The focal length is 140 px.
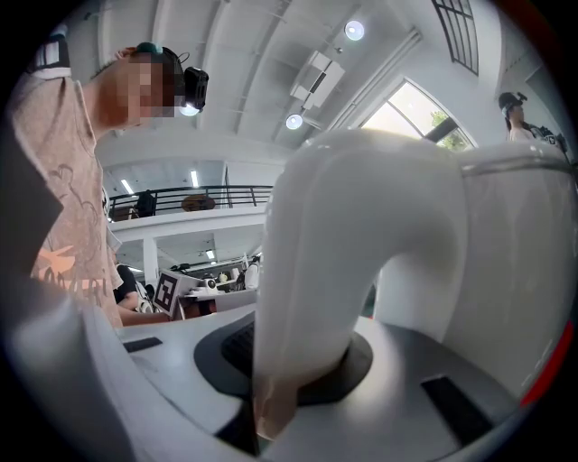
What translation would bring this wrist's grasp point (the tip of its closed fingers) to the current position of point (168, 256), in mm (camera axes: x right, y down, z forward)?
(-3354, 692, 2906)

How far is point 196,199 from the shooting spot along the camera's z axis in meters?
2.60

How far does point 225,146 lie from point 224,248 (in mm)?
2980

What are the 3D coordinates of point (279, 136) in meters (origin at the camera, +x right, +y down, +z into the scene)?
(-0.322, -2.979, 3.848)

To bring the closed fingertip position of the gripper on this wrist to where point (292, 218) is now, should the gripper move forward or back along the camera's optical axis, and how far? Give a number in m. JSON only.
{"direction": "back", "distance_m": 0.051}

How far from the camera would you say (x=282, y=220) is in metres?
0.06

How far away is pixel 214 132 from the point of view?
321.2 centimetres

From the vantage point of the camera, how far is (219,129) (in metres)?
3.20

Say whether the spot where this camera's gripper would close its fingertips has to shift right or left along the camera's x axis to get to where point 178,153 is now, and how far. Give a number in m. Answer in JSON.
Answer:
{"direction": "left", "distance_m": 2.958}

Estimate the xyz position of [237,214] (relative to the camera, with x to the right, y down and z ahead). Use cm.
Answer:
(-109.5, -32.6, 272.6)

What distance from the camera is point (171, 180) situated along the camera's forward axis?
11.536 feet

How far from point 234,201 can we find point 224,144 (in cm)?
189.7

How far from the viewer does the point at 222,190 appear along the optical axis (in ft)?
10.14

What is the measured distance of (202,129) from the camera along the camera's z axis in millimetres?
2991

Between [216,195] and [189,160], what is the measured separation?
161.2 cm

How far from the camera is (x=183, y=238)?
2.43m

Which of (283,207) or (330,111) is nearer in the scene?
(283,207)

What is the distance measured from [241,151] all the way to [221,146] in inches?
23.28

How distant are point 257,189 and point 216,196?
1.03 metres

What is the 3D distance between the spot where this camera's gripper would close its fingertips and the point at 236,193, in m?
3.38

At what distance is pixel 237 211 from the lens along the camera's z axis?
8.990ft

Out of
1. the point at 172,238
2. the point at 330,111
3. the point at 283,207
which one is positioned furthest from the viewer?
the point at 330,111

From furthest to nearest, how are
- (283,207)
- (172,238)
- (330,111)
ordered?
(330,111) → (172,238) → (283,207)

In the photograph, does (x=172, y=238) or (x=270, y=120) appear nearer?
(x=172, y=238)

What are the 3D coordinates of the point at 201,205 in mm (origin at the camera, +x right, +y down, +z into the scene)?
(-1923, -542, 2667)

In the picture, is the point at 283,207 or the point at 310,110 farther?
the point at 310,110

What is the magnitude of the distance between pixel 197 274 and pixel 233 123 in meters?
4.05
